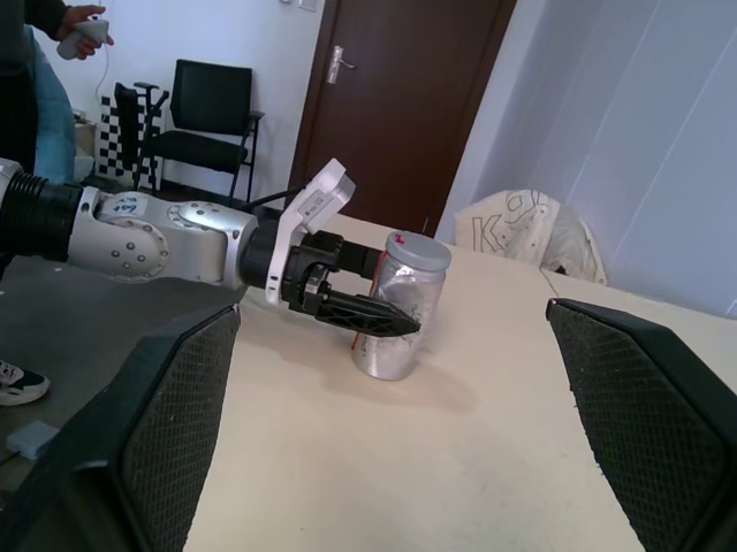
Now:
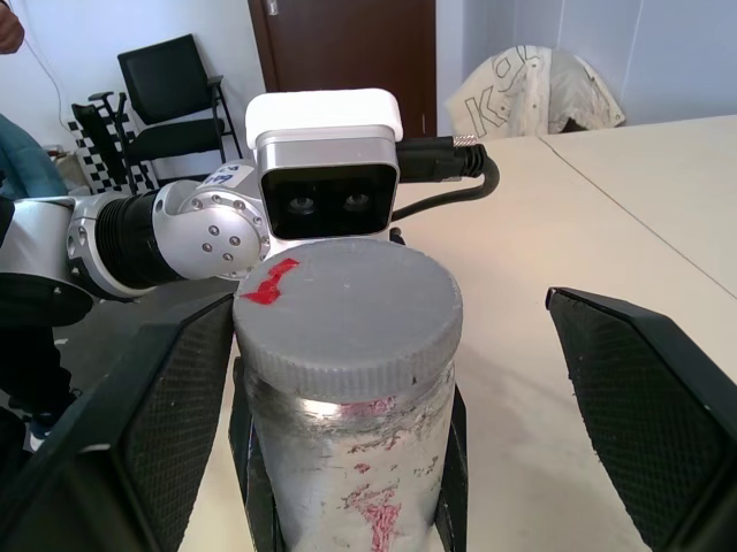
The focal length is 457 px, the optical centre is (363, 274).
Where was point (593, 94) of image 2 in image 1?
[586, 254]
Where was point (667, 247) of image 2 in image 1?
hidden
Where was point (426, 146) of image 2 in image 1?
moved
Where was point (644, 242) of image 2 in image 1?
hidden
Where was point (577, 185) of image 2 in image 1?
hidden
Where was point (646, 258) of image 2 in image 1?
hidden
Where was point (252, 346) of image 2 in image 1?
moved
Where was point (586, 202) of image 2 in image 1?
hidden
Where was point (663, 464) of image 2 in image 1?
on the gripper
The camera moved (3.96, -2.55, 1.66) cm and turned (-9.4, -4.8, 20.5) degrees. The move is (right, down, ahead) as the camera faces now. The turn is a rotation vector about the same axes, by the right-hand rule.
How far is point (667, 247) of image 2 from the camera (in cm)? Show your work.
Same point in image 1: hidden, so can't triangulate
Depth ~ 39.7 cm
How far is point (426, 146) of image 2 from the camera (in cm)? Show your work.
Same point in image 1: it moved, so can't triangulate
Depth ~ 16.1 cm
